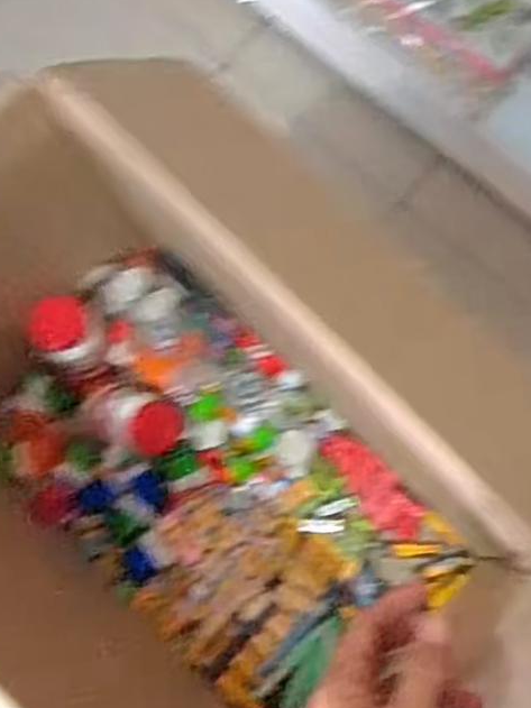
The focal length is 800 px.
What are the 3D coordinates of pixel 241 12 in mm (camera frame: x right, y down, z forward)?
(-33, -586, 1463)

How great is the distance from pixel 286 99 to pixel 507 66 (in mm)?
401

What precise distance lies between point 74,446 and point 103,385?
0.259 feet

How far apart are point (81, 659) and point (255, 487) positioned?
237 mm

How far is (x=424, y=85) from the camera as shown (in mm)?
1271

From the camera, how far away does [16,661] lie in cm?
74.6

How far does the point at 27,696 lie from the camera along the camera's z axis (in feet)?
2.456

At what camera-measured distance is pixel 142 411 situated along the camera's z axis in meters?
0.789

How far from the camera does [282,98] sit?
1.425 meters

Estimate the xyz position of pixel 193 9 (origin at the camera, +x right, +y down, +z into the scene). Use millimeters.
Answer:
(-118, -602, 1500)

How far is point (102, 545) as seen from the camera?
83.4 cm

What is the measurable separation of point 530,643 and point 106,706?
496 mm

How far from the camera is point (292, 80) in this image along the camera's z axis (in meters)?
1.412

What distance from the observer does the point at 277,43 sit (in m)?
1.385

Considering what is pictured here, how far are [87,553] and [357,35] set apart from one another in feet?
2.983

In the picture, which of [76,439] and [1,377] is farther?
[76,439]

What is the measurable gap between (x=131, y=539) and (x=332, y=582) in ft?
0.667

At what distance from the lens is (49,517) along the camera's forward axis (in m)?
0.803

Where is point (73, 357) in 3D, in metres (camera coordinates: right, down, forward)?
(-0.183, 0.006, 0.817)
